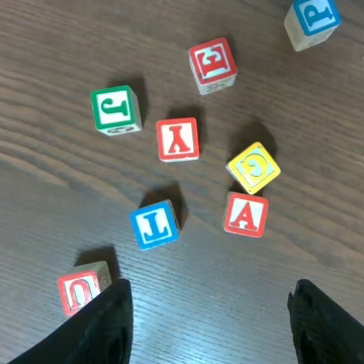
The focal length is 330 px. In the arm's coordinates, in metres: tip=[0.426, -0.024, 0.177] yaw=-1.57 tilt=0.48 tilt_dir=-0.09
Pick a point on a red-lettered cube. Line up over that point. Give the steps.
Red-lettered cube: at (83, 289)
Spot straight below the gripper: (197, 225)
Gap right in the picture ≈ -0.086 m
Gap up in the picture ≈ -0.046 m
Picture right, in the arm's axes = (cos(yaw), sin(yaw)) = (cos(-1.57), sin(-1.57)) = (0.001, -1.000)
Picture up, in the arm's axes = (-sin(yaw), cos(yaw)) = (1.000, 0.001)
Move = gap right · picture right + gap up · picture up = -0.086 · (0.001, -1.000) + (-0.046) · (1.000, 0.001) = (-0.046, 0.086) m
Goal = tip + move = (0.426, -0.024) + (-0.046, 0.086) = (0.380, 0.062) m
Distance to move = √((-0.046)² + 0.086²) = 0.098 m
Lined up already (within 0.02 m)? 0.098 ≥ 0.02, so no
